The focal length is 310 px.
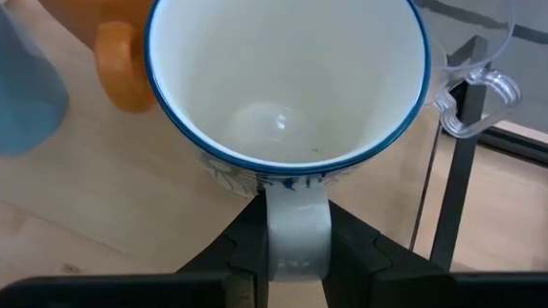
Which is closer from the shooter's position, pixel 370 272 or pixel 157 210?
pixel 370 272

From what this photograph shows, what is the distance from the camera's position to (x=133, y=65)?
0.414 ft

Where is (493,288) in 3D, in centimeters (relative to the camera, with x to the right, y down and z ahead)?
(2.5, 1.5, 3.6)

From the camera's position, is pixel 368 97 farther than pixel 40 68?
No

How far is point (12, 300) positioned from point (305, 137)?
118 millimetres

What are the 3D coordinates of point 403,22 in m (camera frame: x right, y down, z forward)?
(0.039, -0.039, 0.093)

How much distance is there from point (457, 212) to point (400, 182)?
44 mm

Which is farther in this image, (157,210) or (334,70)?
(157,210)

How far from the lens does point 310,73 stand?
12.7 centimetres

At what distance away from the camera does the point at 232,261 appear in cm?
6.0

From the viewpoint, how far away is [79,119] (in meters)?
0.197

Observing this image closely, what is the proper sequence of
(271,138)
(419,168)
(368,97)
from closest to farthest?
(368,97) → (271,138) → (419,168)

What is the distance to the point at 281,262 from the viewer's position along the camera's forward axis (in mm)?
81

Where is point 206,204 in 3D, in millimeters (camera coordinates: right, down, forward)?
(-41, 30, 187)

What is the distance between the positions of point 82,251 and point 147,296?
337mm

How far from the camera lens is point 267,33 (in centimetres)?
11.8

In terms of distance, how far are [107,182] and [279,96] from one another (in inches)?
4.80

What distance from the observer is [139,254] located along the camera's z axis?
0.575ft

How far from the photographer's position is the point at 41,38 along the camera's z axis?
0.214 metres

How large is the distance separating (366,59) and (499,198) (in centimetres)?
33.7

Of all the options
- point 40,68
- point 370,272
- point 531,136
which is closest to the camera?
point 370,272

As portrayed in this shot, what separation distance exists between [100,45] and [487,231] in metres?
0.393

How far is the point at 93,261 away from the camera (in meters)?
0.304
